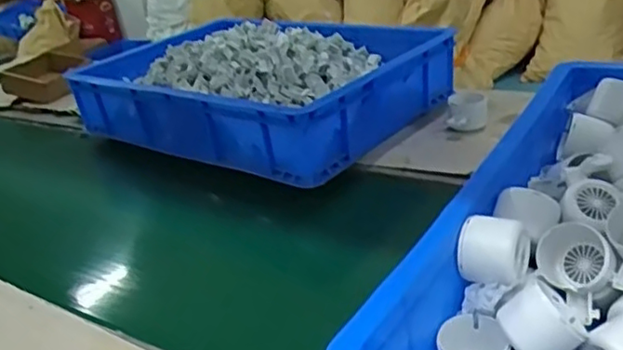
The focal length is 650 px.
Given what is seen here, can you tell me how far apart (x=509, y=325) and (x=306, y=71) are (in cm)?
62.6

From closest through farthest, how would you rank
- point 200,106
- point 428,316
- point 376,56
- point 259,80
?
1. point 428,316
2. point 200,106
3. point 259,80
4. point 376,56

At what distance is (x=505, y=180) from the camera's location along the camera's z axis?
648 millimetres

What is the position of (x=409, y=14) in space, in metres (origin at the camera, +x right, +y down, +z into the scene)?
(0.426, -0.697, 2.810)

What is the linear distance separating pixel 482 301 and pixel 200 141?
570 mm

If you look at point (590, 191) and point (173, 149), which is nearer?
point (590, 191)

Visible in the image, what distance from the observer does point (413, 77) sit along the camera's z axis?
1.01 meters

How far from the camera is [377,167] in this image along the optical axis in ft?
3.01

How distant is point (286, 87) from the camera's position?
102.7 cm

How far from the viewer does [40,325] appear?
0.72 m

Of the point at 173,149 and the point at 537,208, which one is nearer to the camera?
the point at 537,208

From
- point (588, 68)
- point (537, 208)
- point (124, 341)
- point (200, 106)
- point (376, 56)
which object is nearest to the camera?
point (537, 208)

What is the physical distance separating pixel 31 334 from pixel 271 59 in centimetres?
55.1

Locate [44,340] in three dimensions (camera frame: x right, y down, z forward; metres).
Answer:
(-0.289, 0.178, 0.699)

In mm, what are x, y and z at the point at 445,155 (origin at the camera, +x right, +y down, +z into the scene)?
(195, -28, 938)

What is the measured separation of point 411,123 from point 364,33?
258 mm

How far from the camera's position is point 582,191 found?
602 millimetres

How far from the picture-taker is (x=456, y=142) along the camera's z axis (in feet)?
3.15

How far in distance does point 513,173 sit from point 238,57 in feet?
1.71

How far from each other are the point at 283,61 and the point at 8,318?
1.810 feet

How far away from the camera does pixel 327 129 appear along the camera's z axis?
34.21 inches

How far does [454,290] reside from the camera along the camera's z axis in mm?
557

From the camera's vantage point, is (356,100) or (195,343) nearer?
(356,100)
